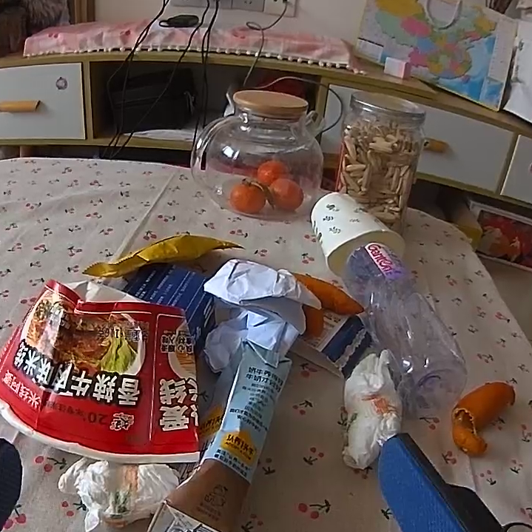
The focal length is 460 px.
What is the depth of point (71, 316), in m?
0.24
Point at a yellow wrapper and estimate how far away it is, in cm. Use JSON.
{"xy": [182, 247], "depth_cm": 36.3}
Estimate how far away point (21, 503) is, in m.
0.23
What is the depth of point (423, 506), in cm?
8.6
